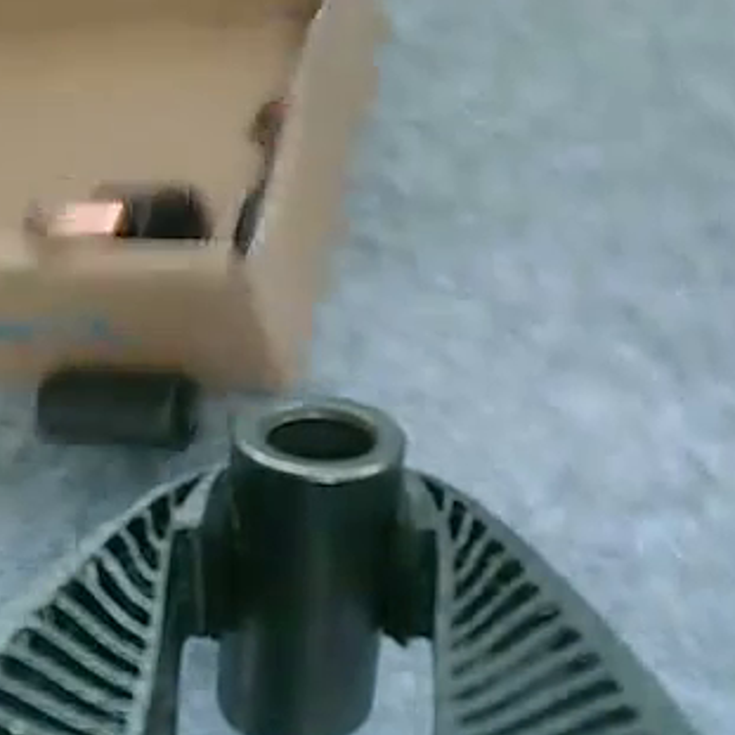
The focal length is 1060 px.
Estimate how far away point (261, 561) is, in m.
0.110
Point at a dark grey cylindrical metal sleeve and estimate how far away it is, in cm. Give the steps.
Location: (310, 480)
Edge pixels: (230, 572), (386, 576)
Span in pixels = √((386 − 230)² + (576 − 572)²) = 156 px
Physical span ≈ 1.7 cm
Distance = focal length × physical span ÷ span in pixels = 1060 × 1.7 ÷ 156 = 11.6 cm
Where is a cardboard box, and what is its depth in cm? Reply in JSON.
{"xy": [48, 50], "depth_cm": 36.0}
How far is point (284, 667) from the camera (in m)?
0.114
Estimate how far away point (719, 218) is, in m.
0.266
